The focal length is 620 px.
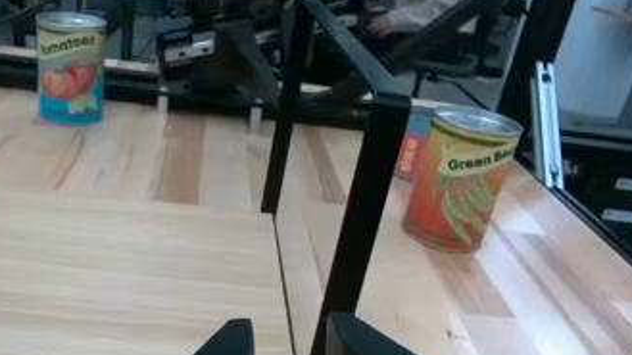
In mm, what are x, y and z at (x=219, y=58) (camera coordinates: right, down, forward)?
(-83, -100, 533)

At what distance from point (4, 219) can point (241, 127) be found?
371 mm

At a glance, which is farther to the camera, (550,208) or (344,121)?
(344,121)

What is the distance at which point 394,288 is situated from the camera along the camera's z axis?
16.97 inches

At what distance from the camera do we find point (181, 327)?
275mm

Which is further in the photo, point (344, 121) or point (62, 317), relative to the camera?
point (344, 121)

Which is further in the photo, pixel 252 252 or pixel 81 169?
pixel 81 169

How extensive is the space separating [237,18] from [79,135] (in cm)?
18.9

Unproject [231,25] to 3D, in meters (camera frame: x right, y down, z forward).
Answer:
(-0.071, -0.123, 0.516)

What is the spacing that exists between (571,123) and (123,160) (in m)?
0.646

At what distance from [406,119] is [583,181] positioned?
76.5 cm

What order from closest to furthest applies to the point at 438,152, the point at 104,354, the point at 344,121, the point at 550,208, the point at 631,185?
the point at 104,354, the point at 438,152, the point at 550,208, the point at 344,121, the point at 631,185

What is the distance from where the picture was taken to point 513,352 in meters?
0.391

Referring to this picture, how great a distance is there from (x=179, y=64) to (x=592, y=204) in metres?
0.612

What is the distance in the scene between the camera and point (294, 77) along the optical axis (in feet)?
1.186

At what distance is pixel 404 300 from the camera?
16.54 inches

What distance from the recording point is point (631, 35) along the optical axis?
314.2 cm

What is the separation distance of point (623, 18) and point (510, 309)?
2972 millimetres

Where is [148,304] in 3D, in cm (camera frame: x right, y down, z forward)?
(-8.0, 6.1, 28.7)

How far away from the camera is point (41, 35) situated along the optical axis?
0.575m

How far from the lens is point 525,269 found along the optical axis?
0.498 m

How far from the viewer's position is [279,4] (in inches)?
21.19

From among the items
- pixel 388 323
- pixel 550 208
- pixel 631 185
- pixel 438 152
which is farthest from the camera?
pixel 631 185
